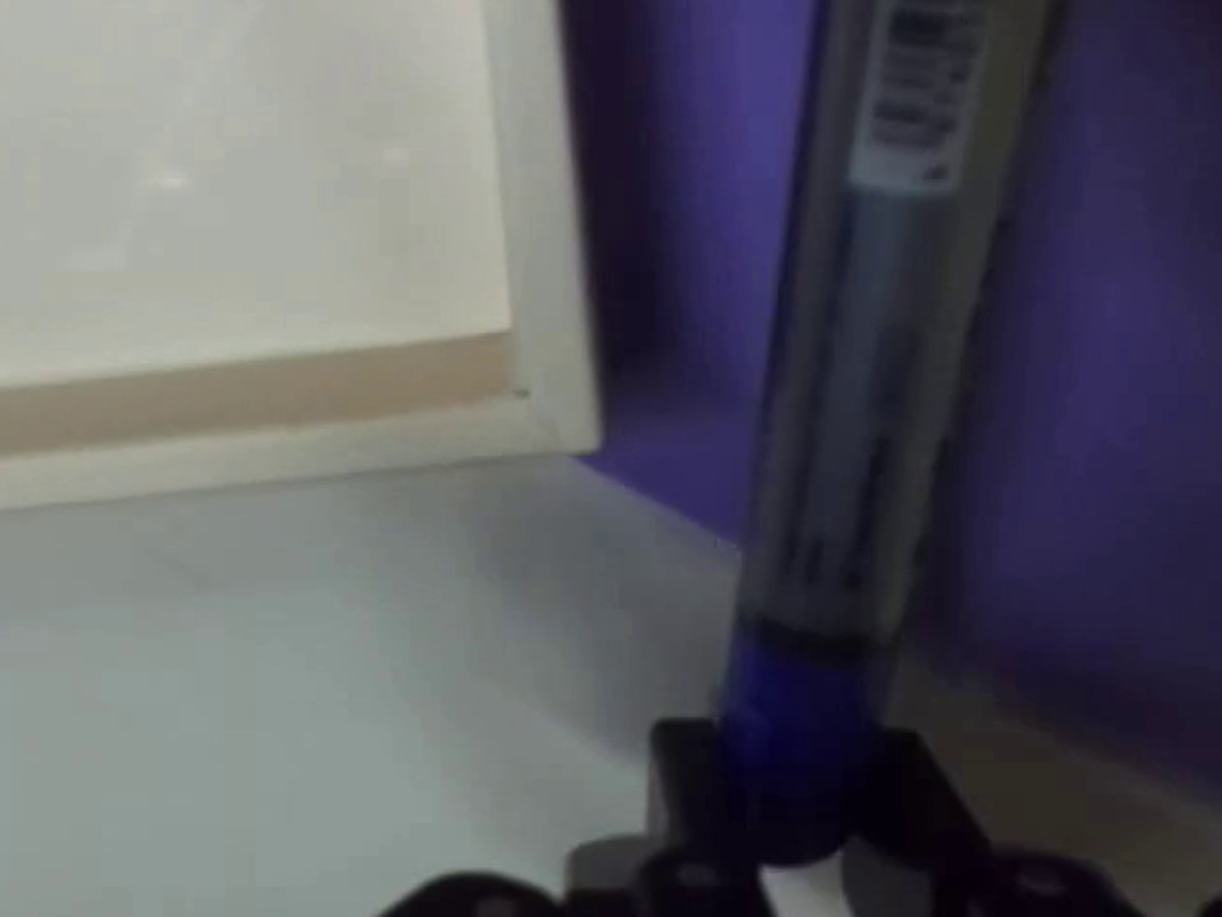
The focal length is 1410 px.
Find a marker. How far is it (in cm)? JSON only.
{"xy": [928, 27], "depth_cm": 10.8}
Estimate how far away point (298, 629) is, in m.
0.18
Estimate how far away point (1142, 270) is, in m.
0.15
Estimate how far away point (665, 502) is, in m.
0.17
